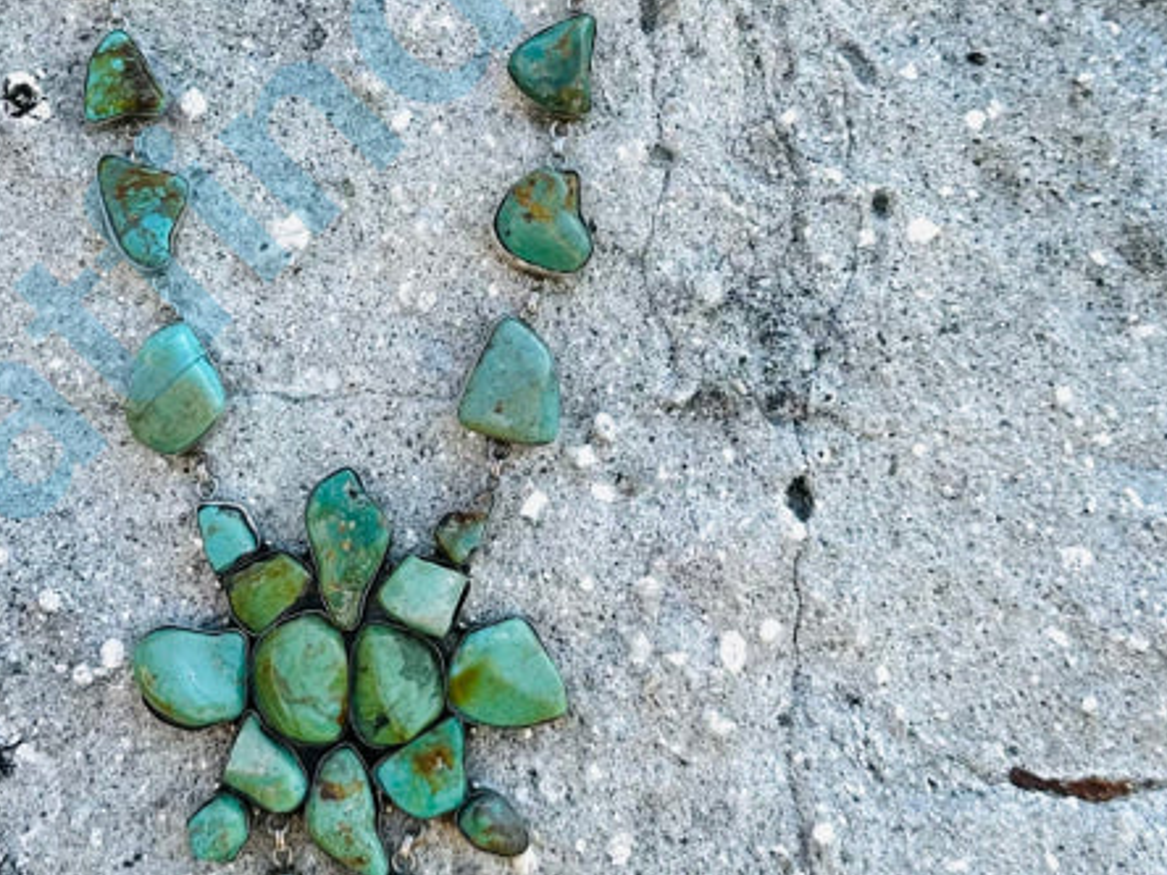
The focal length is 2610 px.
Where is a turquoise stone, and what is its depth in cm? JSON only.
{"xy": [345, 545], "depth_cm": 53.0}
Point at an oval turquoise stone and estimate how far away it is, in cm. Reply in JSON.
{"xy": [303, 679], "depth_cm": 52.4}
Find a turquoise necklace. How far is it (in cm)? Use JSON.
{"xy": [345, 603], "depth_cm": 52.9}
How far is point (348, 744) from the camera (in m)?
0.53
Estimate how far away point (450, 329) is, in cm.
54.8
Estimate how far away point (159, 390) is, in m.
0.54
